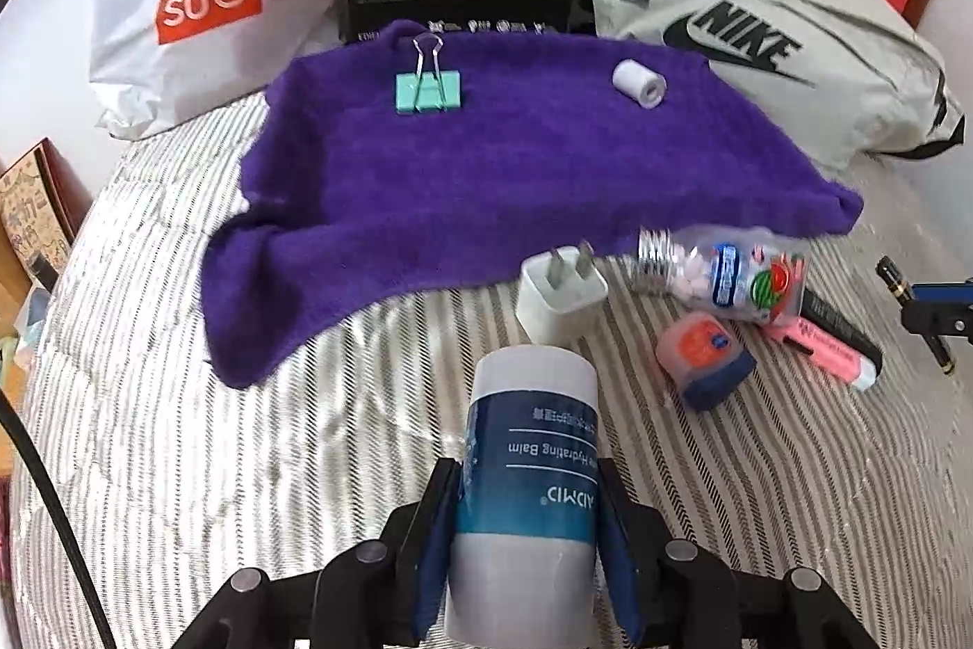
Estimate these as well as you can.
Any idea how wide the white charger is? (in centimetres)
3.7 cm
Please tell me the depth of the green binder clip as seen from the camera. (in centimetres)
23.1 cm
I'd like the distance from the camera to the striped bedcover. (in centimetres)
12.4 cm
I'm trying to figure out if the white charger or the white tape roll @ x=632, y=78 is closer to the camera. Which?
the white charger
